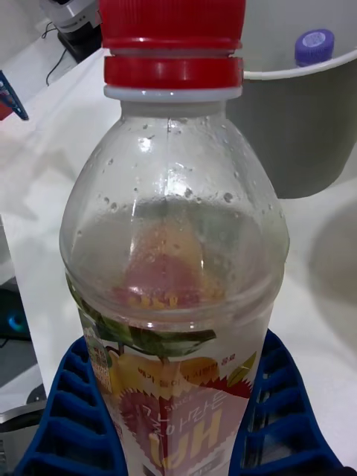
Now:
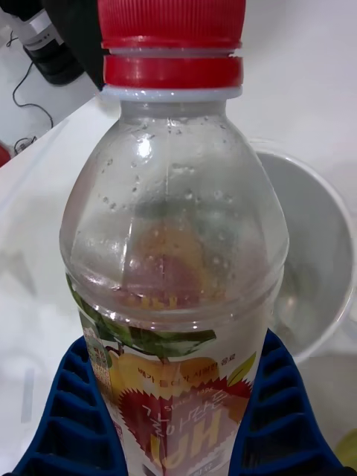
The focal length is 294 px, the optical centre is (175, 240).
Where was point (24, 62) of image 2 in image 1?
[58, 49]
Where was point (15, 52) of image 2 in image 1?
[50, 42]
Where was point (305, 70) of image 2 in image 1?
out of view
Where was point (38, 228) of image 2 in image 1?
[81, 129]
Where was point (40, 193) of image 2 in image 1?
[84, 102]
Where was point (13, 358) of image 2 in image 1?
[54, 235]
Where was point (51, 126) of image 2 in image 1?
hidden
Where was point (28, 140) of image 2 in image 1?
hidden
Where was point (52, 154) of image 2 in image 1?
[95, 70]
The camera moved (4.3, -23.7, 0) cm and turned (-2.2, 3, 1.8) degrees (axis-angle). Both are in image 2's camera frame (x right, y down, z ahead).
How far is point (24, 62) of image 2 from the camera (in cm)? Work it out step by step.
Match in image 1: (58, 49)
Lens distortion: too large to triangulate
Depth ≈ 233.6 cm
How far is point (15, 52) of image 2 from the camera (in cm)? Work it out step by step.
Match in image 1: (50, 42)
Lens distortion: too large to triangulate
Depth ≈ 242.4 cm
